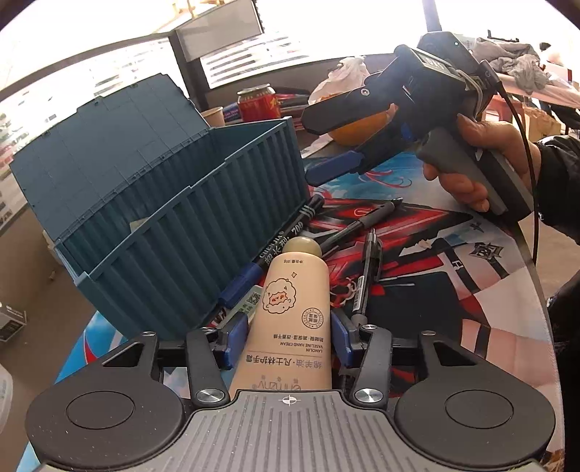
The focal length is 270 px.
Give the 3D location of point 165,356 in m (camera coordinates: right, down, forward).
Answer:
(-0.047, 0.039, 0.086)

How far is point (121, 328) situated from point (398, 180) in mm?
292

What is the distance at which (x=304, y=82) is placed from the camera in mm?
551

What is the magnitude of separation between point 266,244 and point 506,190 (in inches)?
8.48

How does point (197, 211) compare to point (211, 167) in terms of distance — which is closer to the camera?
point (197, 211)

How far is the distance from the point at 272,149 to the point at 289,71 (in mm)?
477

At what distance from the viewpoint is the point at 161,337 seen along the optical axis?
154mm

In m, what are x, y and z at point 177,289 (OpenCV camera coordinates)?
(-0.073, 0.025, 0.160)

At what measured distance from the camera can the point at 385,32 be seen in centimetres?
41.2

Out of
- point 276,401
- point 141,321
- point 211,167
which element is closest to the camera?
point 276,401

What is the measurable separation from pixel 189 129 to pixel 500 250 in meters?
0.32

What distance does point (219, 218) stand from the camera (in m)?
0.18

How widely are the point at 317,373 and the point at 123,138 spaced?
0.26m

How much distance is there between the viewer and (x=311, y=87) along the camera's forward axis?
1.819 ft

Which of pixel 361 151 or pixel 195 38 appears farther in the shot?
pixel 195 38

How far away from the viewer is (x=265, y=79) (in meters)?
0.58

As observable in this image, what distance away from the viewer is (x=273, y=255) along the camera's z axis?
21.7 cm

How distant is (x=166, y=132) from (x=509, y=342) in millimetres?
343

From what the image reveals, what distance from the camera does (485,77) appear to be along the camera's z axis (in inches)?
5.68

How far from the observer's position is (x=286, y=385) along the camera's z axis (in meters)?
0.10

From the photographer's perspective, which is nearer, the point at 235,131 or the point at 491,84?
the point at 491,84

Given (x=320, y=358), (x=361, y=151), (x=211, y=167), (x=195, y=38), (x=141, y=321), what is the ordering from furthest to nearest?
(x=195, y=38) > (x=211, y=167) > (x=361, y=151) > (x=141, y=321) > (x=320, y=358)

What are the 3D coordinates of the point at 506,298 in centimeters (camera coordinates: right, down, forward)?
(14.8, 3.3, 14.1)
